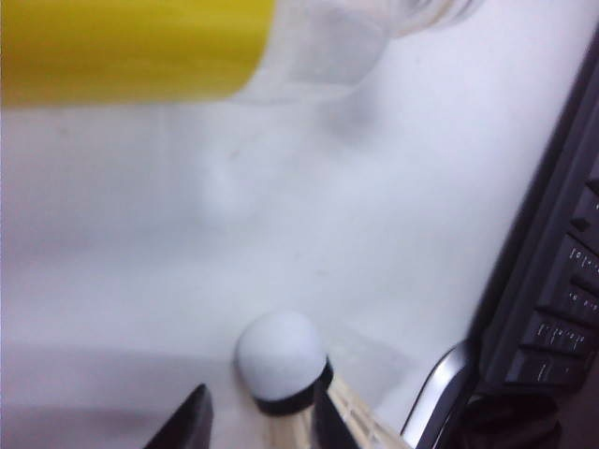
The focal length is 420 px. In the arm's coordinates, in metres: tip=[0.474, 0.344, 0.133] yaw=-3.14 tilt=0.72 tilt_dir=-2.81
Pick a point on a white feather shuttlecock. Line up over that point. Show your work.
White feather shuttlecock: at (282, 354)
Where the gripper would land: (190, 314)
Offset right in the picture: about 0.025 m
Offset up in the picture: about -0.019 m
Picture right, in the arm's axes = (cos(yaw), sin(yaw)) = (cos(-3.14), sin(-3.14)) = (-1.000, -0.002)
Picture up, in the arm's axes = (-sin(yaw), cos(yaw)) = (0.002, -1.000)
Move = offset right * picture right + offset up * picture up = 0.025 * (-1.000, -0.002) + (-0.019) * (0.002, -1.000) = (-0.025, 0.019) m
Goal = tip + move = (0.474, 0.344) + (-0.025, 0.019) = (0.449, 0.363) m
Distance to move = sqrt((-0.025)^2 + 0.019^2) = 0.031 m
Lined up before moving (within 0.02 m)? 0.031 >= 0.02, so no
